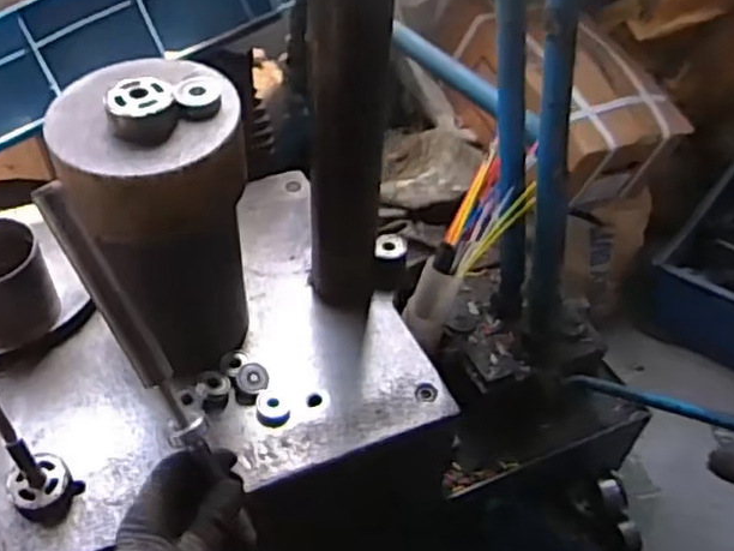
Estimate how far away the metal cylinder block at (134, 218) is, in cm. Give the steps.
Endpoints: (97, 69), (238, 349)
Real size: about 27.3 cm
Size in pixels = sqrt((238 - 97)^2 + (349 - 69)^2) = 313 px
Focal length: about 760 px
Depth = focal length * real size / size in pixels = 760 * 27.3 / 313 = 66.3 cm
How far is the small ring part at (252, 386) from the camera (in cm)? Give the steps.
Endpoints: (251, 362), (251, 405)
Real size: about 4.0 cm
Size in pixels = 405 - 362 = 43 px
Depth = focal length * real size / size in pixels = 760 * 4.0 / 43 = 70.7 cm
